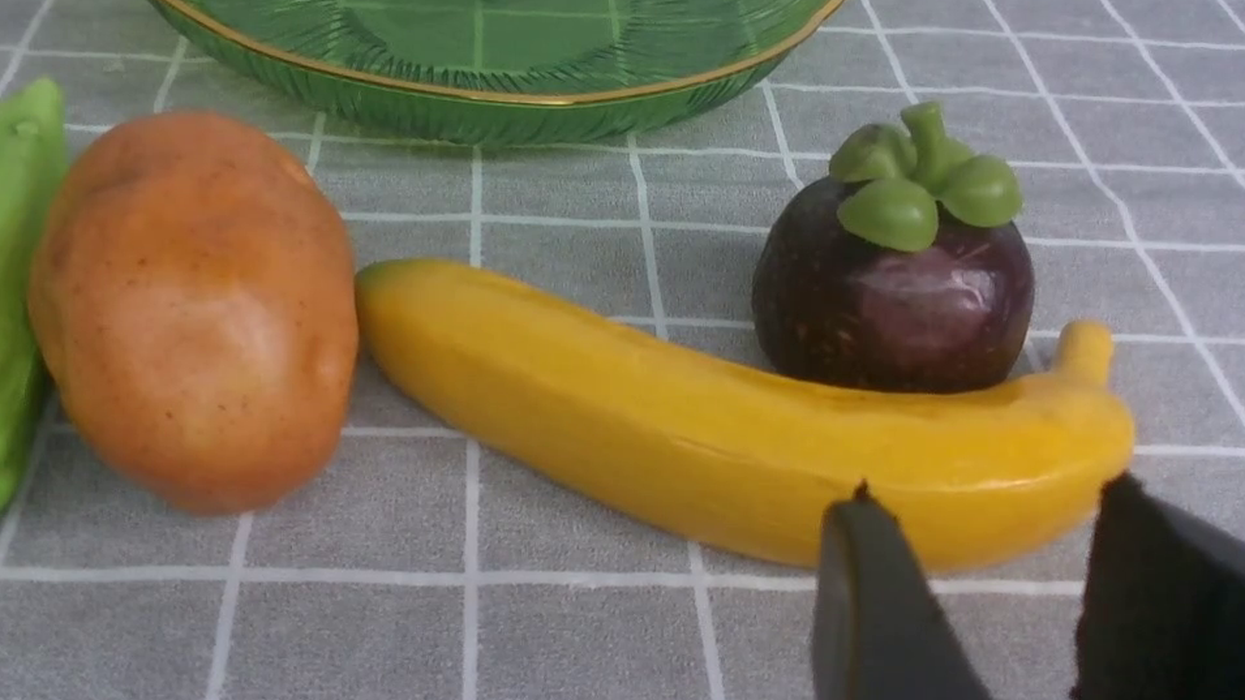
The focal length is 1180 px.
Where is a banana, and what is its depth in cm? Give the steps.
Pixel: (713, 447)
Edge pixels: (404, 393), (1128, 461)
Apparent size = √((1128 - 404)² + (461 - 393)²) = 727 px
Actual size ≈ 15.6 cm
Distance = focal length × actual size / apparent size = 1180 × 15.6 / 727 = 25.3 cm
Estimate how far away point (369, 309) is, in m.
0.273
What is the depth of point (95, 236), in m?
0.226
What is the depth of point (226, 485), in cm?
22.9
